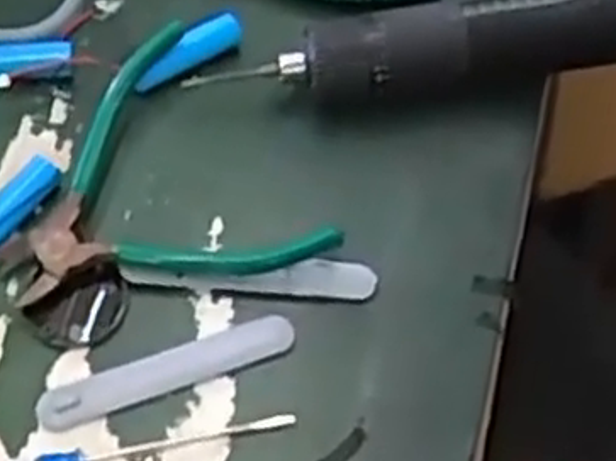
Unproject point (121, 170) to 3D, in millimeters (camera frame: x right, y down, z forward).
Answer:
(-75, -24, 462)

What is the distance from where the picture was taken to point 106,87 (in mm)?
471

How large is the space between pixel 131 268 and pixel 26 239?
0.041 meters

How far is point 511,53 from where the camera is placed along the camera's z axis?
46.6 cm

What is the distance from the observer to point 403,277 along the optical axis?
0.444 meters

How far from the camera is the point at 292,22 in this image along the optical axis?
0.497 meters

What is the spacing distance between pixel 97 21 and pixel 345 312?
166mm

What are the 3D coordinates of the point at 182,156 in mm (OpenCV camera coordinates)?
(-50, -30, 460)

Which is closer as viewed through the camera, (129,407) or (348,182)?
(129,407)

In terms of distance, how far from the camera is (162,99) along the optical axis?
46.9 cm

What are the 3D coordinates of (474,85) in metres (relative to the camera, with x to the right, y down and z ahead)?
(0.067, -0.059, 0.468)

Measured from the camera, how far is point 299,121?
47.2 centimetres

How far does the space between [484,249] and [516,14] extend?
0.097 meters

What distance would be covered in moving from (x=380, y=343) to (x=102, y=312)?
10.4cm

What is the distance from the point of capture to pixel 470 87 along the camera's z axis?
46.8cm

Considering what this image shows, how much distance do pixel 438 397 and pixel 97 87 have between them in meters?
0.185

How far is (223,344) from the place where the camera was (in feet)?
1.401

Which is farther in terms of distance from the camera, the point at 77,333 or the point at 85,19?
the point at 85,19

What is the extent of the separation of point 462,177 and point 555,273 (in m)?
0.259

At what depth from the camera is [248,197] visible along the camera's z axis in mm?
453
